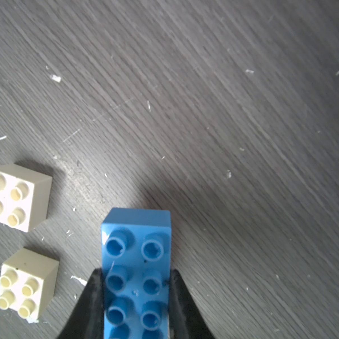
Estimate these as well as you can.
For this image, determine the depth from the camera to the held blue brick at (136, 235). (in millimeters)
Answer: I'd estimate 75 millimeters.
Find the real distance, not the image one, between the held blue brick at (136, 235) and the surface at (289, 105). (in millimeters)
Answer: They're about 101 millimeters apart.
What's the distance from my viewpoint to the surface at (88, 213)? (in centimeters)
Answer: It's roughly 12.3 centimeters from the lens.
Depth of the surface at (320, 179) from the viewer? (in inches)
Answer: Approximately 4.6 inches.
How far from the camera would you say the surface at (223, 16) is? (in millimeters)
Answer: I'd estimate 104 millimeters.
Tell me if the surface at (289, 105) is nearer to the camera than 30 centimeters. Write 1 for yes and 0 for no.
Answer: 1
